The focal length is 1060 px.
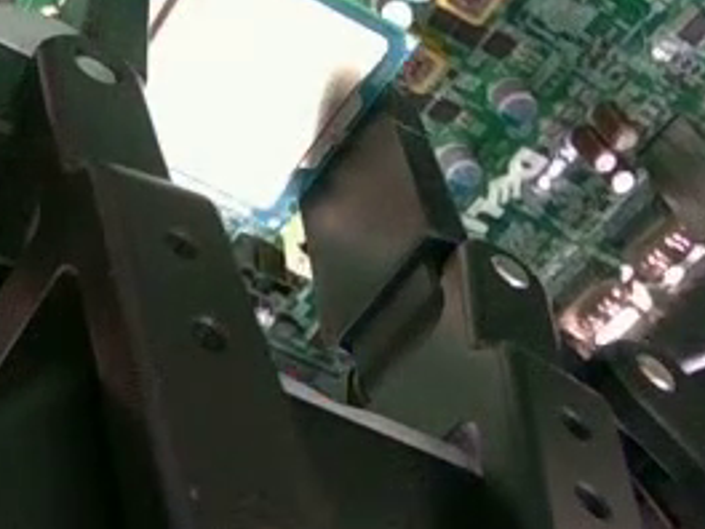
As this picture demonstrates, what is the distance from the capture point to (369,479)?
8.9 centimetres

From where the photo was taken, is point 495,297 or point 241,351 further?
point 495,297

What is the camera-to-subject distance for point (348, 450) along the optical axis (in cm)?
9.0

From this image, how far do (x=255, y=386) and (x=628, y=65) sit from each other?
17.5 cm

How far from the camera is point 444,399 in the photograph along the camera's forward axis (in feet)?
0.366

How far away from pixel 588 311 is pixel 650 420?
0.508 feet

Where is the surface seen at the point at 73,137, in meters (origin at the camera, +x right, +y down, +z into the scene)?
(-0.026, -0.012, 0.095)

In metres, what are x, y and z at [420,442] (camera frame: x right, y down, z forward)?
(0.006, 0.015, 0.098)

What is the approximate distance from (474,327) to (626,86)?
0.136 m

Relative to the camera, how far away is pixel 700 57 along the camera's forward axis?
0.765ft

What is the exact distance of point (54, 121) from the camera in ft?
0.315

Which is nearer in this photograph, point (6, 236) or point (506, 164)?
point (6, 236)

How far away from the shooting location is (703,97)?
0.239m

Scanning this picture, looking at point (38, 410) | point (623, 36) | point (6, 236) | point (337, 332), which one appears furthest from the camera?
point (623, 36)

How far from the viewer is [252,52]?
143 millimetres

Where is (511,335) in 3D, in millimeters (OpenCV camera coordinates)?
(16, 7, 116)

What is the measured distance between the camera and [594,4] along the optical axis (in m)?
0.222

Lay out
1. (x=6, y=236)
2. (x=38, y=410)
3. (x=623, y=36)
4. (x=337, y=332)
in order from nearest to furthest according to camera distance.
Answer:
(x=38, y=410)
(x=6, y=236)
(x=337, y=332)
(x=623, y=36)

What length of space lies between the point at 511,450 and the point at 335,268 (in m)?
0.054

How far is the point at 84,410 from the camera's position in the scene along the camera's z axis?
7.6 centimetres

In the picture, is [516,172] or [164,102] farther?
[516,172]
